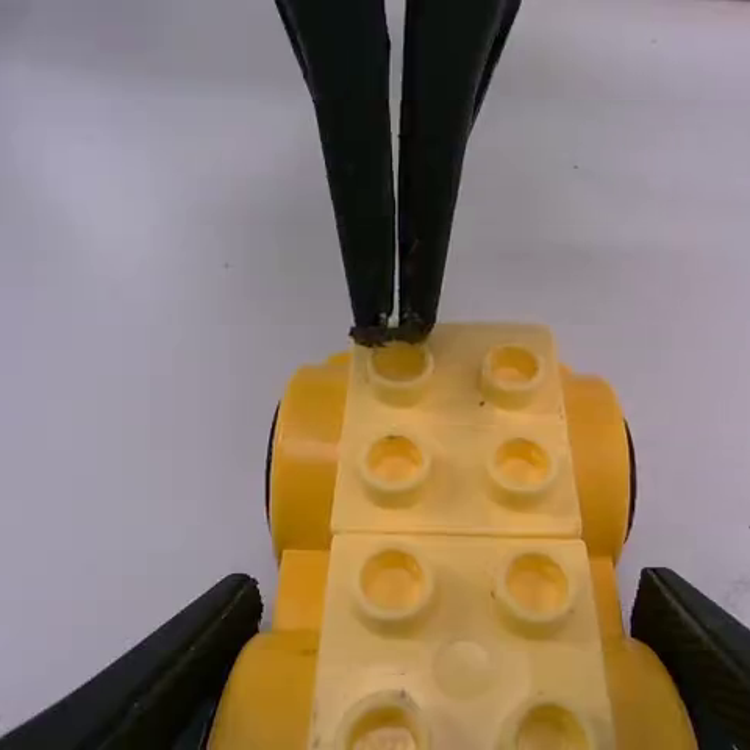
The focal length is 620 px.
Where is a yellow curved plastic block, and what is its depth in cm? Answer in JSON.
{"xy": [455, 430], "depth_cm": 8.3}
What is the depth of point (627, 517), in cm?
9.1
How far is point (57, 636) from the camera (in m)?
0.103
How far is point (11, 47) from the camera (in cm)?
24.4
